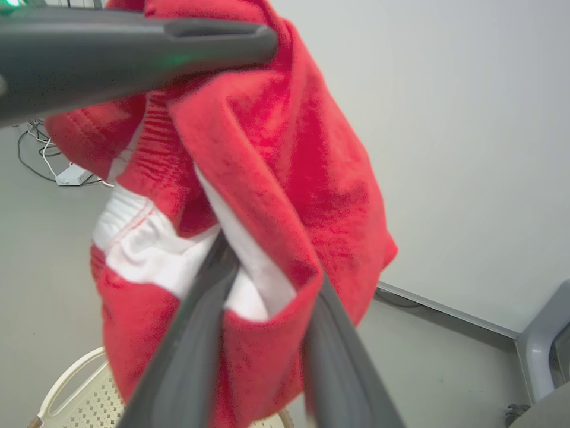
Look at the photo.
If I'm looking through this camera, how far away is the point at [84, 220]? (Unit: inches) Looks like 34.2 inches.
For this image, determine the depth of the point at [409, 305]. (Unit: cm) 74.3 centimetres from the camera.
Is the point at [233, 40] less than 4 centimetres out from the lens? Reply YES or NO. NO
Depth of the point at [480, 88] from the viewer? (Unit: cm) The point at [480, 88] sits about 45.1 centimetres away.
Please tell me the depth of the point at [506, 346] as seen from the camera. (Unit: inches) About 26.3 inches.
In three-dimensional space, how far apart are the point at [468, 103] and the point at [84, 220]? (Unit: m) Somewhere around 1.022 metres.
